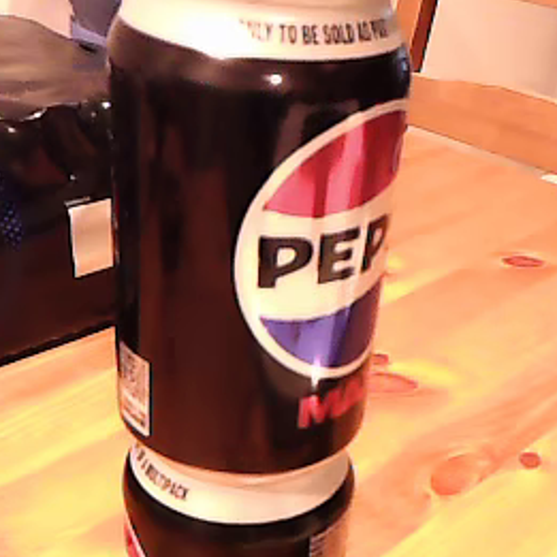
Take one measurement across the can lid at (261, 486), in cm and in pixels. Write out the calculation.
Actual span ≈ 5.1 cm
Opposite edges: (140, 482), (336, 490)
Span in pixels = sqrt((336 - 140)^2 + (490 - 482)^2) = 196 px
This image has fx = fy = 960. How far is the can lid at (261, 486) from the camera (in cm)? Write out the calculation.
Distance = focal length * actual span / span in pixels = 960 * 5.1 / 196 = 25.0 cm
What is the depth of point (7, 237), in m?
0.46
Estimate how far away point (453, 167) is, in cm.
79.5
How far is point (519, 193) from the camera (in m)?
0.76
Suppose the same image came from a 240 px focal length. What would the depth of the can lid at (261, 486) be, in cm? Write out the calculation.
Distance = focal length * actual span / span in pixels = 240 * 5.1 / 196 = 6.2 cm
